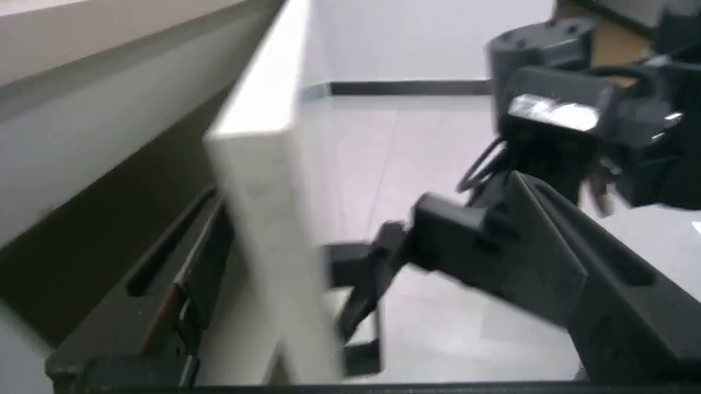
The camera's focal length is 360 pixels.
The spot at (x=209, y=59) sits 25.5 centimeters from the camera.
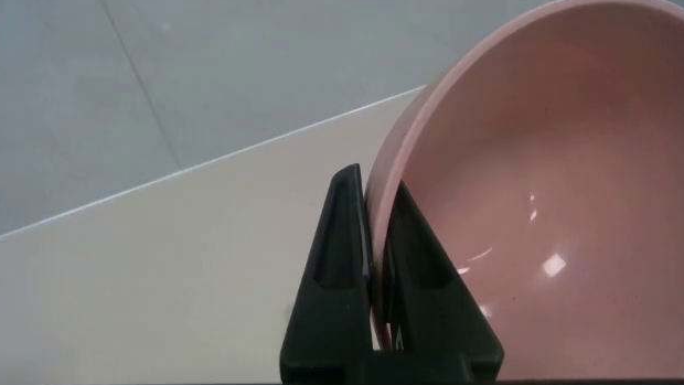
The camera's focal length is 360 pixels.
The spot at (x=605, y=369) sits 13.5 centimeters from the camera.
